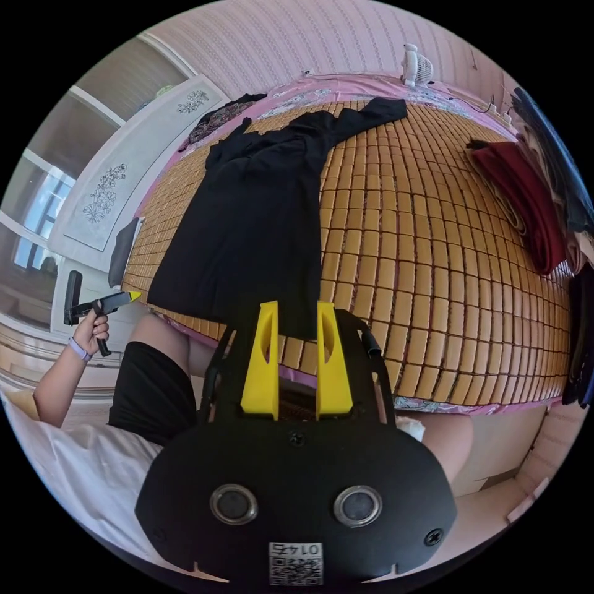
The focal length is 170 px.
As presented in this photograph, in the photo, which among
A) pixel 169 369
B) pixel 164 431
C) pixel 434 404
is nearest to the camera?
pixel 434 404

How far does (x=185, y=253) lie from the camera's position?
20.13 inches

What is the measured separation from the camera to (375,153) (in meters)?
0.37

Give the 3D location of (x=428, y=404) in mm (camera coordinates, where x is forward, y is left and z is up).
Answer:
(237, -249, -195)

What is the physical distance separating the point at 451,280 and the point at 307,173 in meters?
0.45

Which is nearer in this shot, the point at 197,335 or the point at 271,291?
the point at 271,291

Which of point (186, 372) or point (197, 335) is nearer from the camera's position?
point (197, 335)

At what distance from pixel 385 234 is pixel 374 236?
0.02m

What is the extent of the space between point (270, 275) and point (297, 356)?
18.0 centimetres

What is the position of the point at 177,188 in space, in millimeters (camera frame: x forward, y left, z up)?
(786, 733, 696)

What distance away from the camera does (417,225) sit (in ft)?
0.94

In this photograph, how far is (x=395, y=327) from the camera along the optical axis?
0.27 m

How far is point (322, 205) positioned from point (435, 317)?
34.2 centimetres

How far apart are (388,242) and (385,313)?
140mm

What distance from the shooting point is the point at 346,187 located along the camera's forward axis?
366mm

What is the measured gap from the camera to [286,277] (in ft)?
1.17

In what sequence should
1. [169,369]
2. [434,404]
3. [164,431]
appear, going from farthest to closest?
[169,369] > [164,431] > [434,404]

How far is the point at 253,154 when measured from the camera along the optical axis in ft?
1.72

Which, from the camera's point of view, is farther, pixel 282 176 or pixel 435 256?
pixel 282 176

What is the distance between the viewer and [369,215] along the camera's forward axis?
1.079 ft

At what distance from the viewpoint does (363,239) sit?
1.057 ft

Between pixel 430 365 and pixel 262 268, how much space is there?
38.5cm

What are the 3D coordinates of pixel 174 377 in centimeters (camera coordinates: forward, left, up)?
(47.2, 41.7, -25.7)
